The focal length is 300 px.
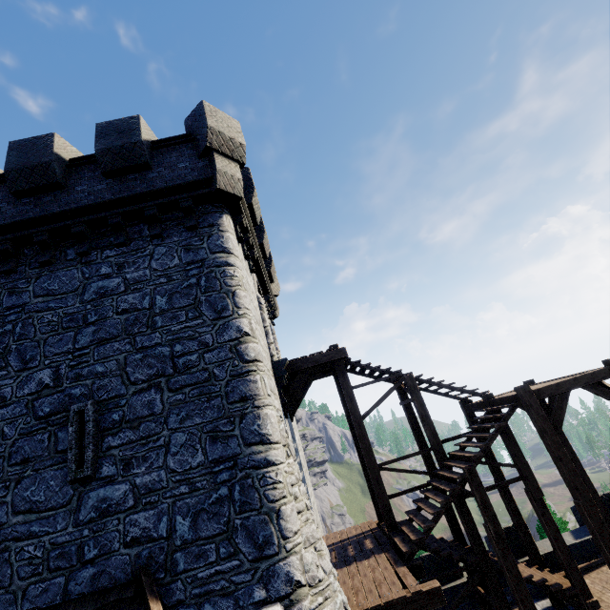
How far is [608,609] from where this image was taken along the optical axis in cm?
840

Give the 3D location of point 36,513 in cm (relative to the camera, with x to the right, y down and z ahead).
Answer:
(-533, 414, 606)

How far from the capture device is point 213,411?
671 cm

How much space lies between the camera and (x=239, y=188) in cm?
917

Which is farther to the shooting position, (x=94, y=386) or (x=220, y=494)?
(x=94, y=386)

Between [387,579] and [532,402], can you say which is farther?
[532,402]

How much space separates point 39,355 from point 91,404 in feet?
6.68

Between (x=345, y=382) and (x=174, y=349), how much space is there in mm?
6261

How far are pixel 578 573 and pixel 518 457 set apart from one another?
3.15 metres

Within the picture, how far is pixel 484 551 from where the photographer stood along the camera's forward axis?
9086 millimetres

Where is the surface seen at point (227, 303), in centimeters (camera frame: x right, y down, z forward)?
(-197, -4, 774)

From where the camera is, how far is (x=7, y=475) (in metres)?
6.36

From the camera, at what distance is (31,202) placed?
8664 millimetres

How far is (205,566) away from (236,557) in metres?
0.59

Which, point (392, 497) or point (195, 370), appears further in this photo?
point (392, 497)

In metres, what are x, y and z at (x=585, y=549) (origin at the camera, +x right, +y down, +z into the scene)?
(10.22, 8.90, 11.11)

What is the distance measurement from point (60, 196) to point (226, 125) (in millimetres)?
5250

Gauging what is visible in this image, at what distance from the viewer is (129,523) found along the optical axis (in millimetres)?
5941

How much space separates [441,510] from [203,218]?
1035 cm

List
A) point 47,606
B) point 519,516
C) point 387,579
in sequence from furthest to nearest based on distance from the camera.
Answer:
1. point 519,516
2. point 387,579
3. point 47,606

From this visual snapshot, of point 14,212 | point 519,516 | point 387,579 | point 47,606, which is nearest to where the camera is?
point 47,606

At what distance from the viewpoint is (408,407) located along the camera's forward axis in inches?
480

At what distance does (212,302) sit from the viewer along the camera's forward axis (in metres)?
7.76
